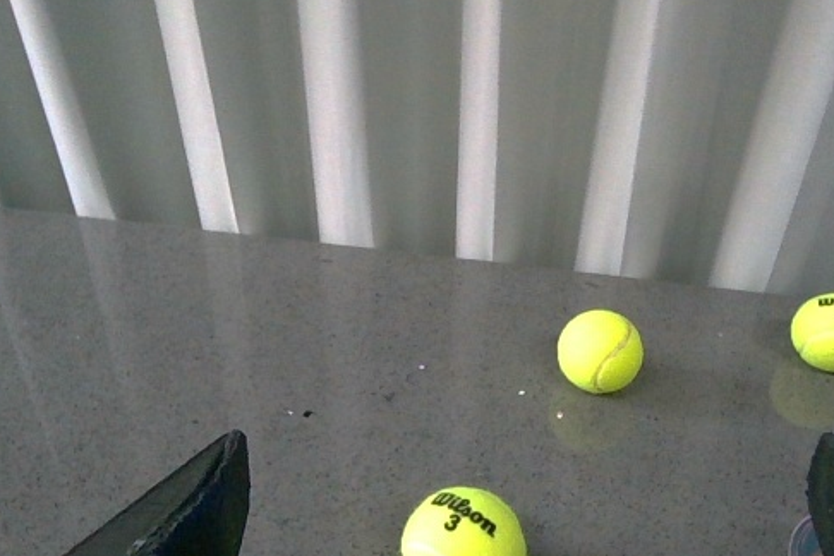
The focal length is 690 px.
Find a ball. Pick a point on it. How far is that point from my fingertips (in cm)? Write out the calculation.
Where the fingertips would meet: at (521, 462), depth ~ 10.2 cm
Ball: at (464, 546), depth ~ 35.2 cm
Forward = object depth - fingertip depth = 35.2 - 10.2 = 25.0 cm
Right of the fingertips ~ -0.7 cm
Down from the fingertips ~ 9.6 cm
Total distance = sqrt(forward**2 + right**2 + down**2) = sqrt(25.0**2 + (-0.7)**2 + 9.6**2) = 26.8 cm
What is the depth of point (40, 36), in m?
0.700
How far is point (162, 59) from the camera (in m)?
0.704
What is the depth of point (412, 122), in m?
0.692
